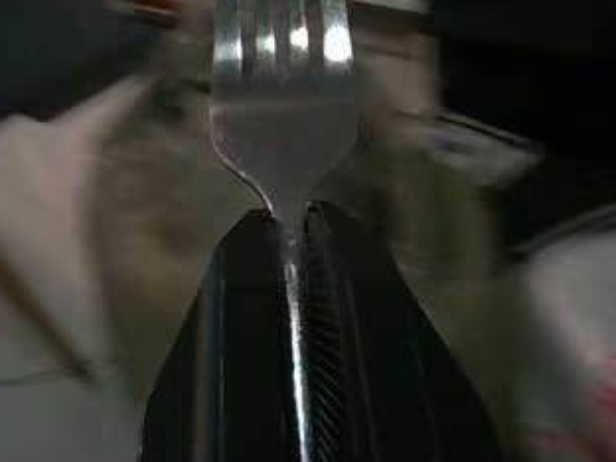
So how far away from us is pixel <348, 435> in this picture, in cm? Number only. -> 7.1
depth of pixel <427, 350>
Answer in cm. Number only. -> 7.9
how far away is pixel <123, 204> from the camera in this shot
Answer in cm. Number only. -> 89.1
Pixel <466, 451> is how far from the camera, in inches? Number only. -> 2.8
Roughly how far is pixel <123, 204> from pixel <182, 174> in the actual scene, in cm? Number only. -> 9.1
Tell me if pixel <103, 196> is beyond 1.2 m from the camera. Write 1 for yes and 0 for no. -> 0
